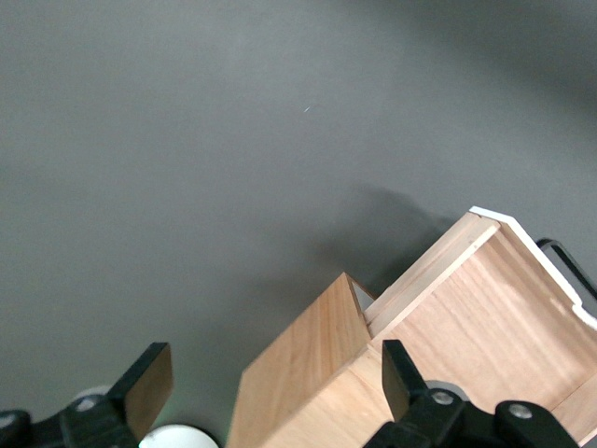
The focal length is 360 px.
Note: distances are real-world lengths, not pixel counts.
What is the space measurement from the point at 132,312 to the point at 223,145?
12.56 inches

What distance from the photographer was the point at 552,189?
546mm

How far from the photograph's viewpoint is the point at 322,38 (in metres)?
0.488

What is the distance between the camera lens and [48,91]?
1.654 feet

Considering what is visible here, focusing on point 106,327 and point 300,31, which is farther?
point 106,327

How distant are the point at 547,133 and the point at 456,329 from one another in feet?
1.039

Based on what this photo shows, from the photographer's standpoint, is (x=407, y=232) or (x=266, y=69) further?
(x=407, y=232)

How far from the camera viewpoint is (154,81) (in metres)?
0.502

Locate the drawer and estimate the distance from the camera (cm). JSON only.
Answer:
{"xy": [504, 318], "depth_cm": 48.4}

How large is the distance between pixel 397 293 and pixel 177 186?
1.150 ft

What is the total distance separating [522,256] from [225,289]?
1.391 ft

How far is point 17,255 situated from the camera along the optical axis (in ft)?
1.876

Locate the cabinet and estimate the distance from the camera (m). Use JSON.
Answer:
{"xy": [308, 374], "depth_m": 0.440}

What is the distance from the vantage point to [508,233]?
399 millimetres

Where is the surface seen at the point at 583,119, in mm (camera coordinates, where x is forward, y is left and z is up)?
(518, -408, 156)

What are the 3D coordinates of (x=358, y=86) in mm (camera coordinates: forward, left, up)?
(505, -80, 198)

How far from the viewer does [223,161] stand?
0.533m

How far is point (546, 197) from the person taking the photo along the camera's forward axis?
54.9 centimetres

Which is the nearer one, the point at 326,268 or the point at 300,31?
the point at 300,31
